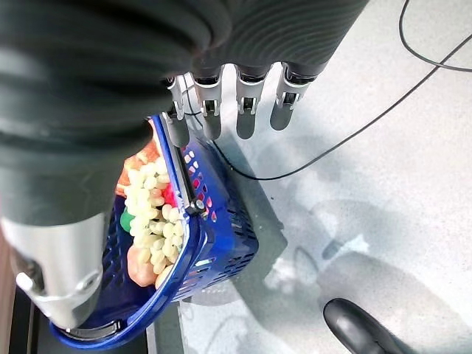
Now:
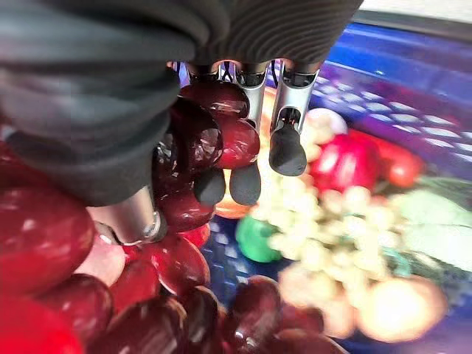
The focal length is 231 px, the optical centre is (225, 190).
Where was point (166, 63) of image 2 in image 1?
on the gripper
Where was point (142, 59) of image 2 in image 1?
on the gripper
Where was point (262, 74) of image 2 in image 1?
on the gripper
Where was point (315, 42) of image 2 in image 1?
on the gripper
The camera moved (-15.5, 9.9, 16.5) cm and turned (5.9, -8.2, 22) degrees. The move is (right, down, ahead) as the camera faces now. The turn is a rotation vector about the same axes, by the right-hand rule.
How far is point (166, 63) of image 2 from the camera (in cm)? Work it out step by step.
Match in image 1: it moves with the camera, so can't triangulate
Depth by eye ≈ 5.3 cm
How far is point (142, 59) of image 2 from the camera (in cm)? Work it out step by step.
Match in image 1: it moves with the camera, so can't triangulate
Depth by eye ≈ 4.6 cm
